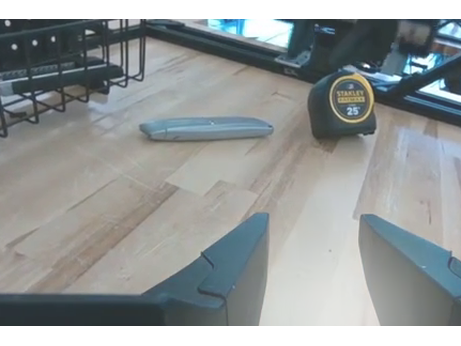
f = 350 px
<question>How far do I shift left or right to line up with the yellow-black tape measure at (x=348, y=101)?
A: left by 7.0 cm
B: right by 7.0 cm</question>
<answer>B</answer>
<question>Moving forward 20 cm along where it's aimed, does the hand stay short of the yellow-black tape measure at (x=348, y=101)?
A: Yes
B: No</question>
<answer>A</answer>
